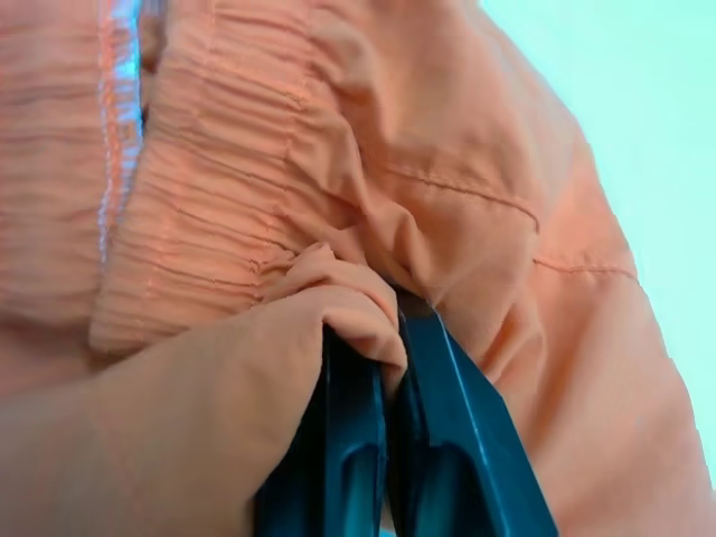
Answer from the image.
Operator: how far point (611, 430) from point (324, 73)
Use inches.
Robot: About 3.6 inches
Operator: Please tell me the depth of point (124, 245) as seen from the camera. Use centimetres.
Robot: About 7.4 centimetres
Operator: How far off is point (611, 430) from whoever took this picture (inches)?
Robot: About 3.4 inches
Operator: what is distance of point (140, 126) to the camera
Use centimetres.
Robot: About 8.2 centimetres
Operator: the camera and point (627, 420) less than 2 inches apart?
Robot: No
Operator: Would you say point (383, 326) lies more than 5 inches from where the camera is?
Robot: No
